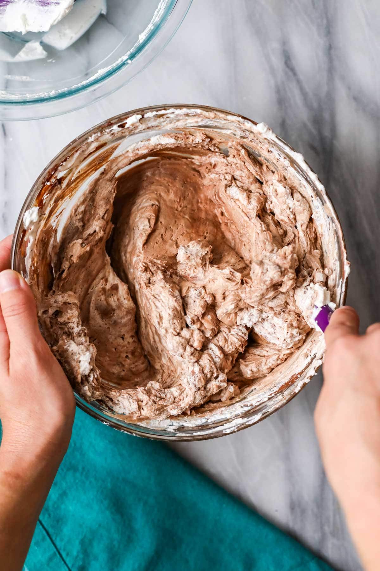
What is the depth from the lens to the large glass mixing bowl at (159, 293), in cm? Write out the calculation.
Opposite edges: (12, 268), (349, 268)
Physical span parallel to the image plane ≈ 24.4 cm
Span in the image = 349 - 12 = 337 px
Focal length ≈ 1120 px
Distance from the camera = focal length * physical span / span in the image = 1120 * 24.4 / 337 = 81.1 cm
